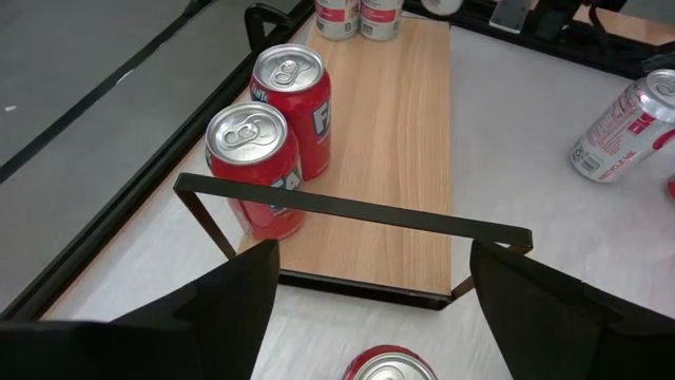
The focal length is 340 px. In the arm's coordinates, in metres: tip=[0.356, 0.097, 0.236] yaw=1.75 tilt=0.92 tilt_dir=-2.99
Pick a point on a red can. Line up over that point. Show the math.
Red can: at (289, 79)
Where the gripper would land: (343, 357)
Offset right in the picture ≈ -0.046 m
Offset up in the picture ≈ 0.165 m
Picture right, in the arm's axes = (cos(yaw), sin(yaw)) = (cos(1.75), sin(1.75)) = (-0.178, 0.984)
Picture up, in the arm's axes = (-sin(yaw), cos(yaw)) = (-0.984, -0.178)
Move = offset right × picture right + offset up × picture up = -0.046 × (-0.178, 0.984) + 0.165 × (-0.984, -0.178) = (-0.154, -0.075) m
Target = tip + move = (0.356, 0.097) + (-0.154, -0.075) = (0.202, 0.022) m
Distance to move = √((-0.154)² + (-0.075)²) = 0.171 m
Lined up to begin with (within 0.02 m)? 0.171 ≥ 0.02, so no
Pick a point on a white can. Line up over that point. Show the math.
White can: at (375, 21)
Where the gripper would land: (343, 357)
Offset right in the picture ≈ 0.039 m
Offset up in the picture ≈ 0.385 m
Picture right, in the arm's axes = (cos(yaw), sin(yaw)) = (cos(1.75), sin(1.75)) = (-0.178, 0.984)
Picture up, in the arm's axes = (-sin(yaw), cos(yaw)) = (-0.984, -0.178)
Move = offset right × picture right + offset up × picture up = 0.039 × (-0.178, 0.984) + 0.385 × (-0.984, -0.178) = (-0.386, -0.030) m
Target = tip + move = (0.356, 0.097) + (-0.386, -0.030) = (-0.030, 0.067) m
Distance to move = √((-0.386)² + (-0.030)²) = 0.387 m
Lined up to begin with (within 0.02 m)? 0.387 ≥ 0.02, so no
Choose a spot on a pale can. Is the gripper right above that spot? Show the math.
Pale can: at (631, 131)
Where the gripper would land: (343, 357)
Offset right in the picture ≈ 0.292 m
Offset up in the picture ≈ 0.199 m
Picture right, in the arm's axes = (cos(yaw), sin(yaw)) = (cos(1.75), sin(1.75)) = (-0.178, 0.984)
Picture up, in the arm's axes = (-sin(yaw), cos(yaw)) = (-0.984, -0.178)
Move = offset right × picture right + offset up × picture up = 0.292 × (-0.178, 0.984) + 0.199 × (-0.984, -0.178) = (-0.248, 0.252) m
Target = tip + move = (0.356, 0.097) + (-0.248, 0.252) = (0.108, 0.349) m
Distance to move = √((-0.248)² + 0.252²) = 0.354 m
Lined up (within 0.02 m)? 0.354 ≥ 0.02, so no
